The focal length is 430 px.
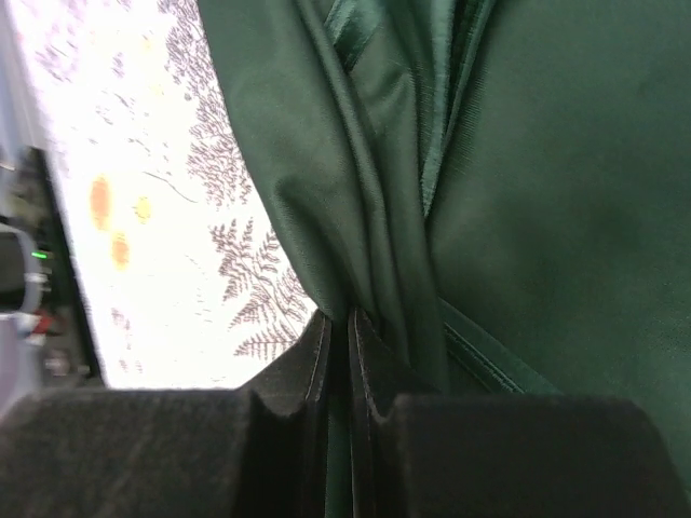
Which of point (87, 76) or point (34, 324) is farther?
point (34, 324)

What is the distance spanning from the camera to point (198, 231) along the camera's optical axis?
0.709 feet

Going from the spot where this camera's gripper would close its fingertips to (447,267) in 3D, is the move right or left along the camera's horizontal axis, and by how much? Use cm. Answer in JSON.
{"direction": "right", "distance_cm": 3.4}

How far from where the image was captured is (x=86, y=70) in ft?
0.93

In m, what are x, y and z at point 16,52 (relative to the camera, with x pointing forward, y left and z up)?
(0.364, 0.285, 0.184)

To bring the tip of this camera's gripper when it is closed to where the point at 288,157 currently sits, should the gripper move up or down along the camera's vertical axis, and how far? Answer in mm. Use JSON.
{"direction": "up", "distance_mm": 54}

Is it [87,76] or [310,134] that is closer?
[310,134]

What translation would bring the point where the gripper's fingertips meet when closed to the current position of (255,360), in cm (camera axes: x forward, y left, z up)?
(4.5, 4.0, -2.5)

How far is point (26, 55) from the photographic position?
35.1cm

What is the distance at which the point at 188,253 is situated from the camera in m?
0.22

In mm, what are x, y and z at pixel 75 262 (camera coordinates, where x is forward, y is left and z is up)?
(313, 202, 1)

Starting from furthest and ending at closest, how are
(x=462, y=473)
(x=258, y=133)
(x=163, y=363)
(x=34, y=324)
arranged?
(x=34, y=324) > (x=163, y=363) > (x=258, y=133) > (x=462, y=473)

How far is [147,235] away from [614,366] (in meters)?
0.23

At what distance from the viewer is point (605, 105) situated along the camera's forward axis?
0.11 m

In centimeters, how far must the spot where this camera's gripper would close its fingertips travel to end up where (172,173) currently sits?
13.9

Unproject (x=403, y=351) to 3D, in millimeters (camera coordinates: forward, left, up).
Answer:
(132, -18, -27)

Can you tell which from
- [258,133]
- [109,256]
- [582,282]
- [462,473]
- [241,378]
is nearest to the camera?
[462,473]

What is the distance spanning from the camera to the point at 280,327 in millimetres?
183

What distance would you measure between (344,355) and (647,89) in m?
0.10

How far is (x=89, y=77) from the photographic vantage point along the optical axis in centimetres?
28.4

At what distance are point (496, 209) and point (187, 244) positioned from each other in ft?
0.53

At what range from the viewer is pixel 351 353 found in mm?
102

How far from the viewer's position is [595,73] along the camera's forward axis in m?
0.11

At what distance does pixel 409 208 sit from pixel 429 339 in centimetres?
4.1

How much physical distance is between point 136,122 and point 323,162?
17.3 cm

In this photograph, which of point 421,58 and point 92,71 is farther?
point 92,71

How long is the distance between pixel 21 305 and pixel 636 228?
0.38 m
